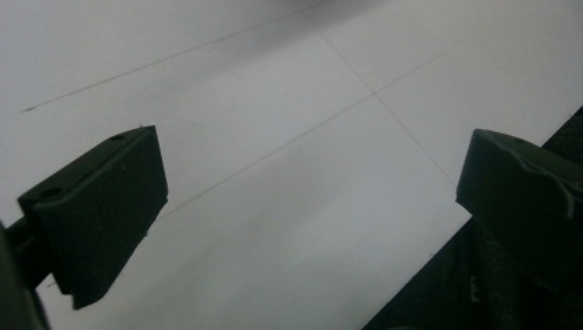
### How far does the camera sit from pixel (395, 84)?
0.229 m

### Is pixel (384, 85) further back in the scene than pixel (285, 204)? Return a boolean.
true

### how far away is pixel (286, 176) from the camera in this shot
0.179 m

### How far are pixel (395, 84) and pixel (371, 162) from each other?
0.074 m

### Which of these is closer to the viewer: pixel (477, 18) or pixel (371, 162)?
pixel (371, 162)

